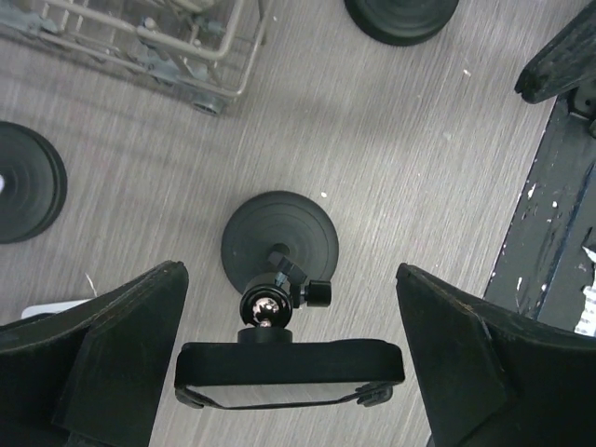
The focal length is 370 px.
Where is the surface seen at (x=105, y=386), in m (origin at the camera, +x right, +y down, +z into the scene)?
(-0.045, 0.038, 0.085)

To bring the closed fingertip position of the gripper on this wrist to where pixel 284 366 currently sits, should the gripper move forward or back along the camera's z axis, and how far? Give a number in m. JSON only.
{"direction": "back", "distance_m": 0.040}

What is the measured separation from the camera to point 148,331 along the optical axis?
110mm

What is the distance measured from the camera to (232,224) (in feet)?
1.101

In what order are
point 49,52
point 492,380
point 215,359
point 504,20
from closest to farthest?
point 492,380
point 215,359
point 49,52
point 504,20

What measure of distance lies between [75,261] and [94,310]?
0.995ft

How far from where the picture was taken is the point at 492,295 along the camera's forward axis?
1.220 ft

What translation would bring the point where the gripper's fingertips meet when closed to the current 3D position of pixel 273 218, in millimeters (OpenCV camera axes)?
(-20, -25, 190)

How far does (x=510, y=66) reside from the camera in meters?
0.359

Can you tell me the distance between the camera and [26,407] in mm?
61

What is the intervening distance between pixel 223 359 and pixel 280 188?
25.6 cm

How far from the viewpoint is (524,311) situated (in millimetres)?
375

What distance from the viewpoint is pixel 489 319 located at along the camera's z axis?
0.278 ft

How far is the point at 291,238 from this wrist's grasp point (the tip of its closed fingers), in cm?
19.0

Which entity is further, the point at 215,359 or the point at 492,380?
the point at 215,359

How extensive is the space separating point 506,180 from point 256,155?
25.1 centimetres

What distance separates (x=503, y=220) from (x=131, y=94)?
383mm

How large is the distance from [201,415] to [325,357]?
1.020ft

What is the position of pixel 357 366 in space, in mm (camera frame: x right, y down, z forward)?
(18, 43, 110)

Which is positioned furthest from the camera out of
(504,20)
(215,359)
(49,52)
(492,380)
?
(504,20)

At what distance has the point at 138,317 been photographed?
0.337ft

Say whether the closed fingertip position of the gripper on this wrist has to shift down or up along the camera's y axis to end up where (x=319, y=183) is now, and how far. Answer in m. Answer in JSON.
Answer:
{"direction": "up", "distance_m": 0.059}

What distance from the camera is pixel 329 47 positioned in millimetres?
348

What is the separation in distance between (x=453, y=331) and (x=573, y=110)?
382 mm

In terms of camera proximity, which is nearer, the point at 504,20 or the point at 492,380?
the point at 492,380

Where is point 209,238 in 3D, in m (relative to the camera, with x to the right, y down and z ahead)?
(-0.086, 0.013, 0.352)

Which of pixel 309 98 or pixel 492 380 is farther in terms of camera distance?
pixel 309 98
